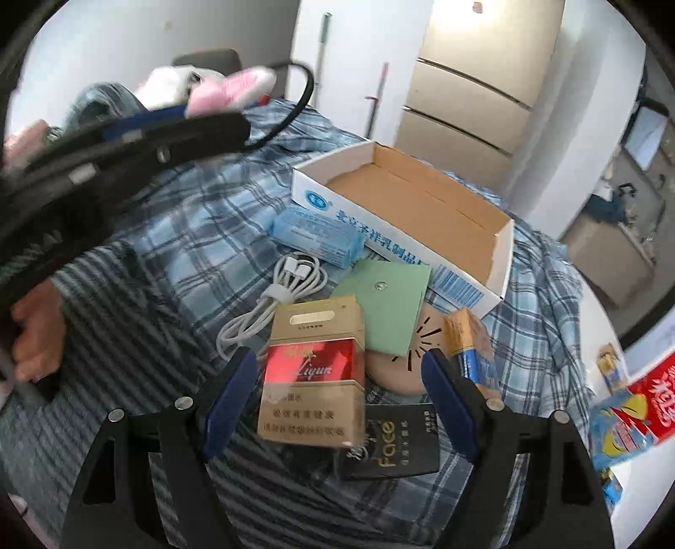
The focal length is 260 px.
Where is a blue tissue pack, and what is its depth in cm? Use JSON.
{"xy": [333, 241], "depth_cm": 21.4}
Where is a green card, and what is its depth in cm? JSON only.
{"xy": [390, 290], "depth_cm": 19.9}
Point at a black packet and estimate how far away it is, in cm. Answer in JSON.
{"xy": [401, 433], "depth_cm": 13.2}
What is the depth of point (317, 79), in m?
1.36
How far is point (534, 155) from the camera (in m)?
1.06
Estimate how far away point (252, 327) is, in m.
0.17
